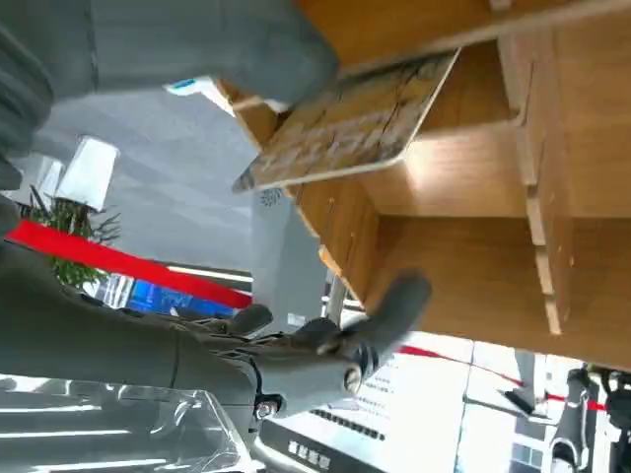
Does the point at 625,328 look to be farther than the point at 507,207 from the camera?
No

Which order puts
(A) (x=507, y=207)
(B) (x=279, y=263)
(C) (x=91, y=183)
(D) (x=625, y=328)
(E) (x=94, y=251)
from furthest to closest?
(C) (x=91, y=183)
(B) (x=279, y=263)
(E) (x=94, y=251)
(A) (x=507, y=207)
(D) (x=625, y=328)

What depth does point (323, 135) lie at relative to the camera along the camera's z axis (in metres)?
0.11

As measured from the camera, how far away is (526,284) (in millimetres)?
192

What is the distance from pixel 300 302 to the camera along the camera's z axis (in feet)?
4.07

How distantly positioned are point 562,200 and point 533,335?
59 millimetres

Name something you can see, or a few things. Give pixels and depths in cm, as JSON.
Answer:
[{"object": "card", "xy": [349, 123], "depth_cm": 10.8}]

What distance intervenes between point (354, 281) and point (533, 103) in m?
0.13

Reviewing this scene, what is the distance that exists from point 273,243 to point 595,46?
44.81 inches

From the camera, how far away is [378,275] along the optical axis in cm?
23.9

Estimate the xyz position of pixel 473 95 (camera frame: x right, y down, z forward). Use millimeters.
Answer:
(44, -40, 120)

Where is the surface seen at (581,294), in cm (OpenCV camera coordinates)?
(10.9, 2.4, 17.7)

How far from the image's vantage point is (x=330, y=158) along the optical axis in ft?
0.33

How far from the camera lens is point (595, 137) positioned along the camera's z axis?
155 millimetres

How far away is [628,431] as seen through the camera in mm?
1550

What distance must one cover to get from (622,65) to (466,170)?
2.77 inches

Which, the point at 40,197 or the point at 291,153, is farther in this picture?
the point at 40,197

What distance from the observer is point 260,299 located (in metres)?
1.20
